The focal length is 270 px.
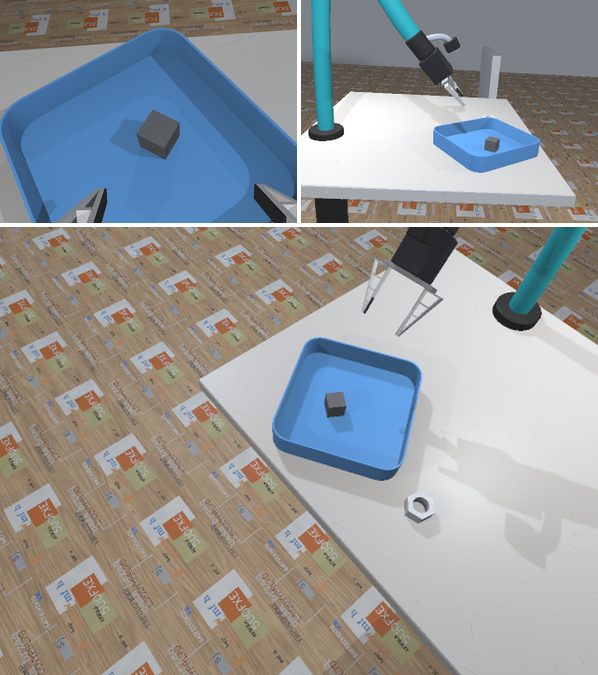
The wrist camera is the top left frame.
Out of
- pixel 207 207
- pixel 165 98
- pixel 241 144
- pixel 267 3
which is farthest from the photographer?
pixel 267 3

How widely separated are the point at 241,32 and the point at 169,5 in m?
0.366

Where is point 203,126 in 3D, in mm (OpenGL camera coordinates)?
(56, -15, -279)

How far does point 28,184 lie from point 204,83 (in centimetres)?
20.5

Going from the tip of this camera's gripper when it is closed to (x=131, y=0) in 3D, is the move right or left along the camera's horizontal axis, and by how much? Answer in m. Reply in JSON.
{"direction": "left", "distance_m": 0.096}

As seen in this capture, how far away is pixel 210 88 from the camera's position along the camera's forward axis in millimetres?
301

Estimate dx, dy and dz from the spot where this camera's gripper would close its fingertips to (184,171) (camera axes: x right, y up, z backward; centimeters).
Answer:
(2.0, -2.1, -14.0)

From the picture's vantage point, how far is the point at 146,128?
251 millimetres

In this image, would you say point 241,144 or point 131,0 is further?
point 131,0

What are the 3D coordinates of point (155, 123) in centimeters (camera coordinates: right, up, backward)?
(0.6, -1.2, -25.3)

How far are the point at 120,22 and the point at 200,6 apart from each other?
0.380 metres

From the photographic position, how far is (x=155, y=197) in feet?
0.814

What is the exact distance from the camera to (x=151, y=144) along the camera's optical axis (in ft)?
0.821

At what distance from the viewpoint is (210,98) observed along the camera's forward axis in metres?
0.295

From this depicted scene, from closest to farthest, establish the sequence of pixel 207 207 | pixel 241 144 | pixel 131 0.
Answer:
pixel 207 207
pixel 241 144
pixel 131 0

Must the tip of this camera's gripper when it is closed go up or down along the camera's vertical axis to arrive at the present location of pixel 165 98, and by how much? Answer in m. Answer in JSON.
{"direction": "up", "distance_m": 0.050}

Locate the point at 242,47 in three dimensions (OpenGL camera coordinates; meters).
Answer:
(0.113, 0.078, -0.331)

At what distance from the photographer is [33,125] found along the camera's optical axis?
0.299 m

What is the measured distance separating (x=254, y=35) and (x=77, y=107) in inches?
9.14

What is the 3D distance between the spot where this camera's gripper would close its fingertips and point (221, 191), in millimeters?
143

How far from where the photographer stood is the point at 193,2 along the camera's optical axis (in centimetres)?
129.6

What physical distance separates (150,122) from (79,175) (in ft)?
0.286

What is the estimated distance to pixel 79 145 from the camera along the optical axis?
28.2cm

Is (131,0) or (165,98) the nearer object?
(165,98)

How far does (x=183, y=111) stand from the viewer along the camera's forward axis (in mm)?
290

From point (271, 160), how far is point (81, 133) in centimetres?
19.1

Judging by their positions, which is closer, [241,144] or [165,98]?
[241,144]
